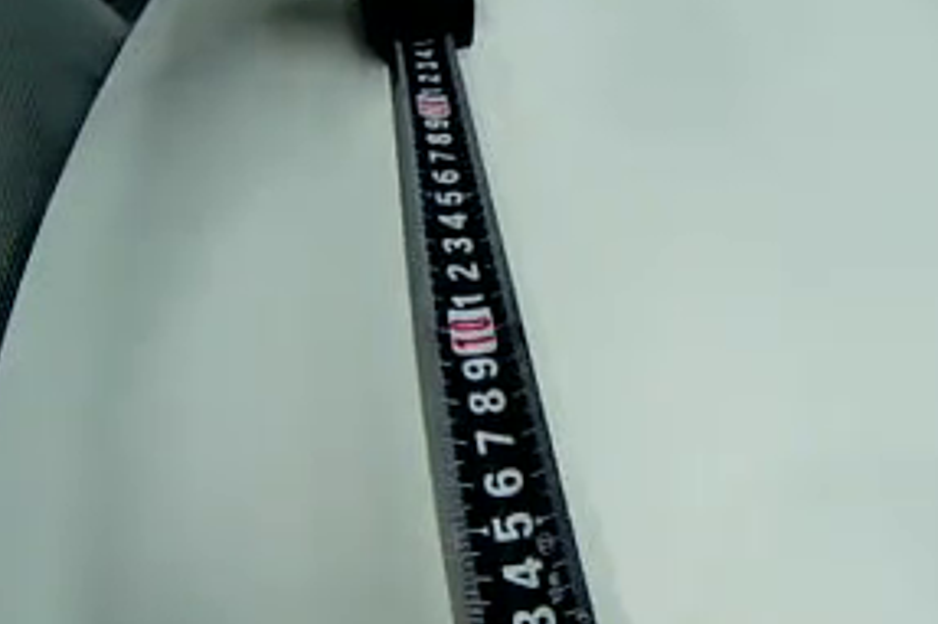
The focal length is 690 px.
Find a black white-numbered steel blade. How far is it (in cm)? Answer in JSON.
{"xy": [527, 619], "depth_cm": 12.4}
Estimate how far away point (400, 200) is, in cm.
20.6
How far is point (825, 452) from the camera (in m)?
0.15
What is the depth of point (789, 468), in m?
0.15
